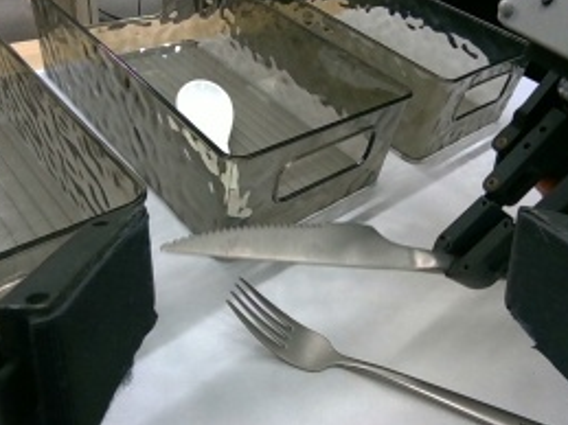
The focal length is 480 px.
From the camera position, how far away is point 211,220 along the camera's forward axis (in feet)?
0.874

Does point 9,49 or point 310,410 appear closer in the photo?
point 310,410

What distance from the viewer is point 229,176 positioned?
0.774ft

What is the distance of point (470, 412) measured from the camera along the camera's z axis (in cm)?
23.2

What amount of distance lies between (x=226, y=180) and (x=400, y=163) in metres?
0.192

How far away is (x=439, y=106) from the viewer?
351 millimetres

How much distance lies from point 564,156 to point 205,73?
0.313 m

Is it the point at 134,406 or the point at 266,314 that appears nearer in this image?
the point at 134,406

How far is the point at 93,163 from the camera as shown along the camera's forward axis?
0.237m

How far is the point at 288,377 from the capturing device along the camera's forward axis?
9.23 inches

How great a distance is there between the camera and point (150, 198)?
1.013 feet

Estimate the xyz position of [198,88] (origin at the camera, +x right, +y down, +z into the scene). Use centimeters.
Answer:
(-6.6, -9.6, 36.8)

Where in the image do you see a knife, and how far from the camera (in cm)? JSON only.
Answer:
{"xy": [312, 244], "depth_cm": 21.8}

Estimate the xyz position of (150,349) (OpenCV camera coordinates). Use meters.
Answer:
(-0.065, 0.066, 0.234)

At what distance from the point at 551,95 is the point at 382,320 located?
0.146 meters

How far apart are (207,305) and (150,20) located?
0.997ft

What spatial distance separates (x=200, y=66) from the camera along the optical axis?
44.5 centimetres

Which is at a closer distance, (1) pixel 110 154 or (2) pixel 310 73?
(1) pixel 110 154
